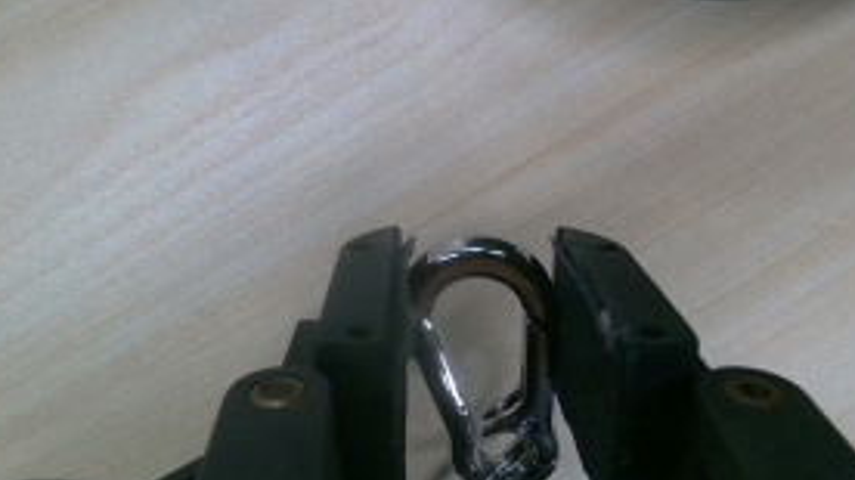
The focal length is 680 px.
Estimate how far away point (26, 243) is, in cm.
13.4
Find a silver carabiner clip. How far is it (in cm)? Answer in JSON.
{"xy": [509, 472], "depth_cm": 10.8}
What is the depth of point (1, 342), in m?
0.135
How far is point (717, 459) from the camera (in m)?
0.066
